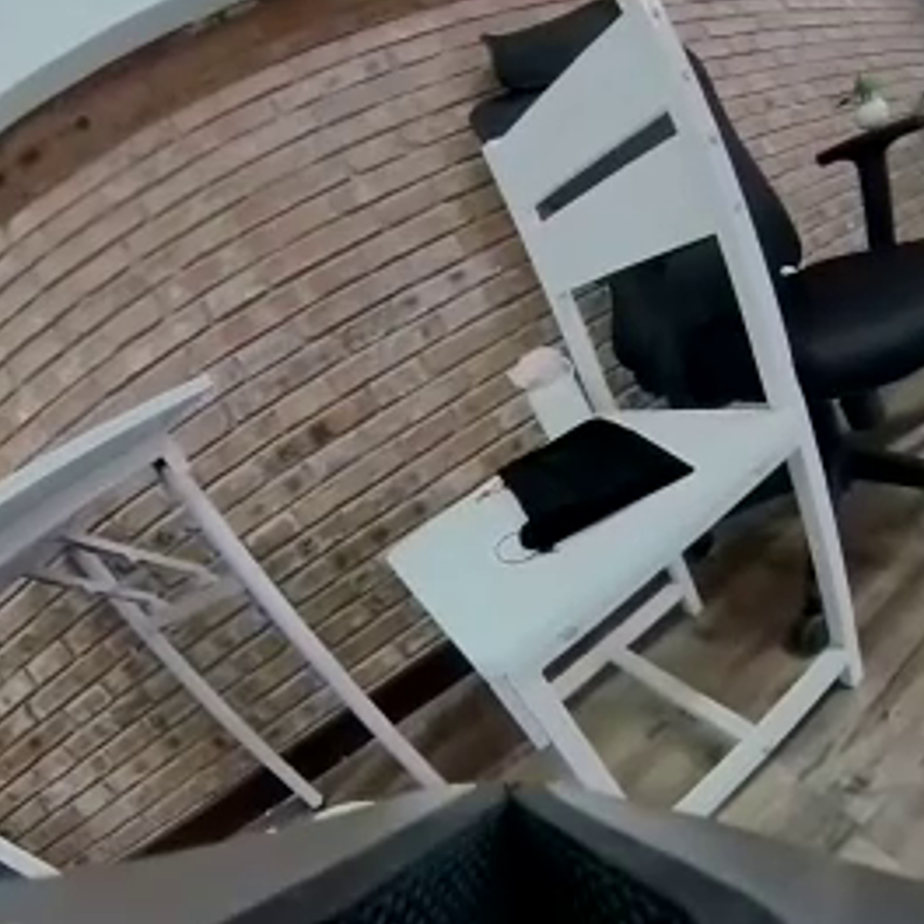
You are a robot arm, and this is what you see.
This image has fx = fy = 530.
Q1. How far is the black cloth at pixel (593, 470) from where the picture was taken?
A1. 21.0 inches

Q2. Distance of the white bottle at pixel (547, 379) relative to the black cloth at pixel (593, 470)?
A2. 7.3 inches

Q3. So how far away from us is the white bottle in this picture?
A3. 25.9 inches

